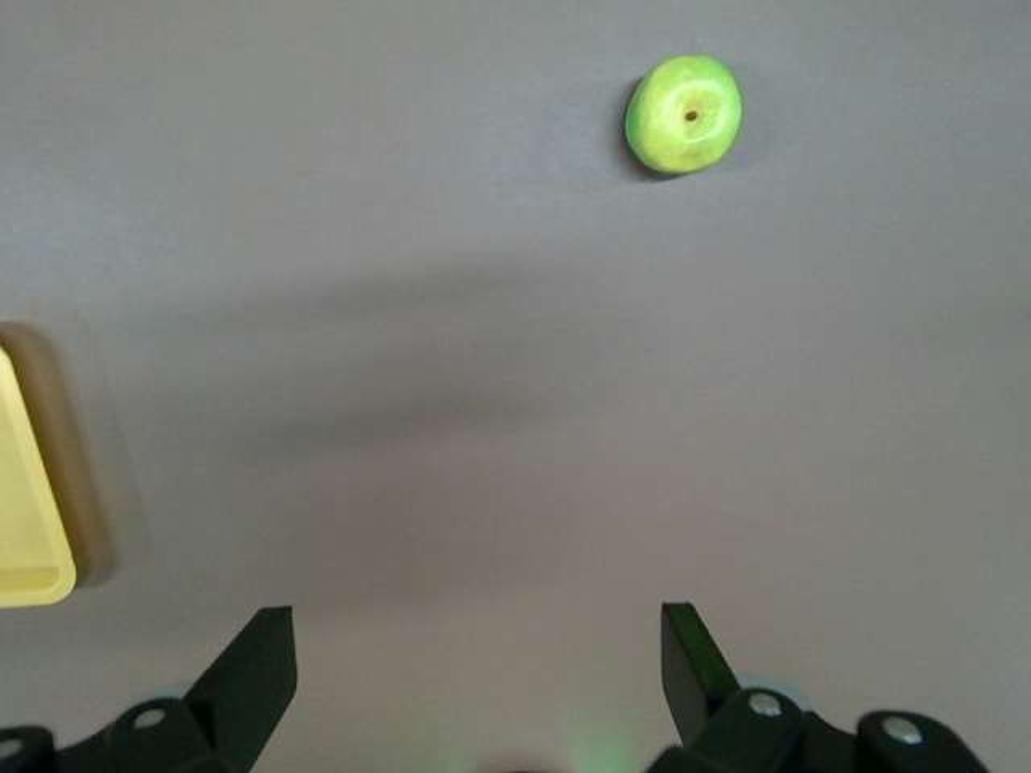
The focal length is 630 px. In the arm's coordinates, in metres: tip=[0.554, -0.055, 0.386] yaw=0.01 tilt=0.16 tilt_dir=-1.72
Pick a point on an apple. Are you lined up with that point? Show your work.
Apple: at (685, 113)
Where the gripper would land: (513, 335)
Offset right in the picture: about 0.124 m
Offset up in the picture: about 0.168 m
Picture right, in the arm's axes = (cos(yaw), sin(yaw)) = (cos(0.01), sin(0.01)) = (1.000, 0.010)
Picture up, in the arm's axes = (-sin(yaw), cos(yaw)) = (-0.010, 1.000)
Move = offset right * picture right + offset up * picture up = 0.124 * (1.000, 0.010) + 0.168 * (-0.010, 1.000) = (0.122, 0.169) m
Target = tip + move = (0.554, -0.055) + (0.122, 0.169) = (0.676, 0.114) m
Distance to move = sqrt(0.122^2 + 0.169^2) = 0.208 m
Lined up (within 0.02 m)? 0.208 >= 0.02, so no
